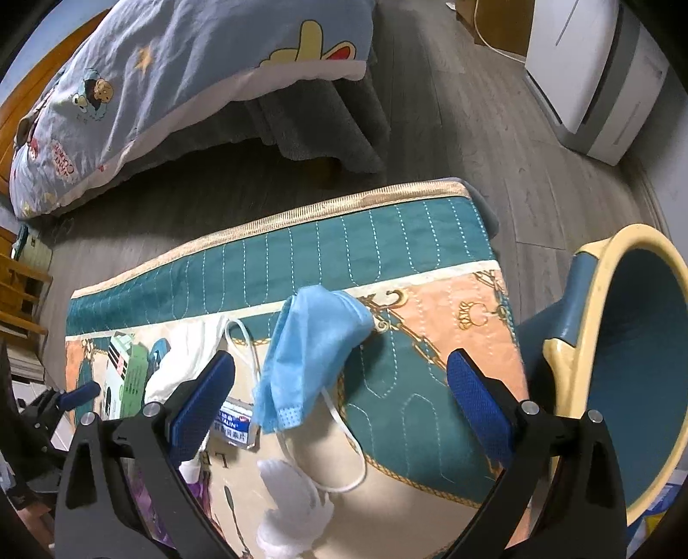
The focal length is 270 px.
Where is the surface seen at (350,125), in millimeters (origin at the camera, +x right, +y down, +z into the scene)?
(14, -214, 318)

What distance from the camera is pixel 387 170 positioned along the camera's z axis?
47.1cm

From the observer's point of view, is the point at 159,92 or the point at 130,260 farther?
the point at 130,260

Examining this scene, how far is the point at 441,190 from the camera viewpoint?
16.9 centimetres

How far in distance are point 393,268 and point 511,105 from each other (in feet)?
2.376

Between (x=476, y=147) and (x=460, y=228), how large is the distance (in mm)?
445

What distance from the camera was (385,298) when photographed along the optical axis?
0.157 m

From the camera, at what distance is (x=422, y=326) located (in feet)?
0.481

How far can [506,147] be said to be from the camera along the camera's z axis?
44.5cm

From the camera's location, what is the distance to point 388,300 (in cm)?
15.6

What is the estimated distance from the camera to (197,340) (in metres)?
0.172

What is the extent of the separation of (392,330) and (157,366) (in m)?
0.179

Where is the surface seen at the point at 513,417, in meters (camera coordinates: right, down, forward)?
(0.053, 0.042, 0.060)

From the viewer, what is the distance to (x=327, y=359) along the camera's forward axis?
0.389 feet

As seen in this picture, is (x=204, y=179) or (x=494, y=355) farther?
(x=204, y=179)

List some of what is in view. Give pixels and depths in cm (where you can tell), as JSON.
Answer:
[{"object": "floor", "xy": [452, 142], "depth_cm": 47.0}, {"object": "grey bed skirt", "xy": [310, 125], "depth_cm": 30.5}, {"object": "light blue cartoon-print quilt", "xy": [180, 72]}, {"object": "brown cardboard box", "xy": [503, 26]}]

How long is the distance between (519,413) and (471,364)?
0.034 m

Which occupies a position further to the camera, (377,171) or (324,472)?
(377,171)
